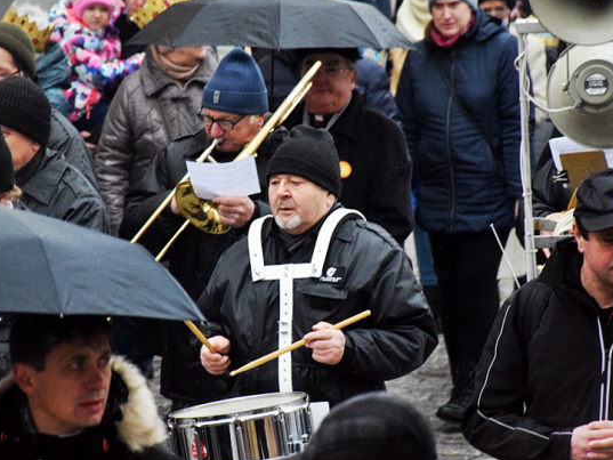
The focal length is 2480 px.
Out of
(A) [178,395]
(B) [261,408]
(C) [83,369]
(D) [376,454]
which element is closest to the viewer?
(D) [376,454]

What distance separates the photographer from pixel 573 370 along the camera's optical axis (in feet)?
27.2

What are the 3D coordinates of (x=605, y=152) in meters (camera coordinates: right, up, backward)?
(1.19, 0.31, -9.86)

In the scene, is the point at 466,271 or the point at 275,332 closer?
the point at 275,332

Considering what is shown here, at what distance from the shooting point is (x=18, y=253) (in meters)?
5.97

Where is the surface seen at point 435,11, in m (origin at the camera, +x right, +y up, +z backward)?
(0.77, 1.31, -14.89)

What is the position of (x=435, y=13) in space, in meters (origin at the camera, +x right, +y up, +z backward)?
(0.77, 1.30, -14.88)

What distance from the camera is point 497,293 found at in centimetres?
1469

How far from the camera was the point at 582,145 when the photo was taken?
31.4 ft

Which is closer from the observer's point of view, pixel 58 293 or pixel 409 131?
pixel 58 293

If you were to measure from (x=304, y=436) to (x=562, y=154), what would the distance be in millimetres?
2169

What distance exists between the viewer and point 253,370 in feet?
30.2

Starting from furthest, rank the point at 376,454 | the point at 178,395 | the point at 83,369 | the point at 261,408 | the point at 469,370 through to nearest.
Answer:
the point at 469,370 → the point at 178,395 → the point at 261,408 → the point at 83,369 → the point at 376,454

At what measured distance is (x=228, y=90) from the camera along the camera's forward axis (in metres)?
11.1

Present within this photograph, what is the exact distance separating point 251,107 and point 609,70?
226cm

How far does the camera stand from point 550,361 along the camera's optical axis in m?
8.33

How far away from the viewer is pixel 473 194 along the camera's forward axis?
48.0ft

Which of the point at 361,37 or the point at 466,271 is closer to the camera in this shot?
the point at 361,37

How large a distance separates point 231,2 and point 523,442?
15.1 feet

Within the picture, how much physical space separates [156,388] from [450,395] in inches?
72.2

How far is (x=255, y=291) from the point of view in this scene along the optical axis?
30.5 ft

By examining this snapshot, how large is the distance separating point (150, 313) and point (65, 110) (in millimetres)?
9800

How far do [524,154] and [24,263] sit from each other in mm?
4356
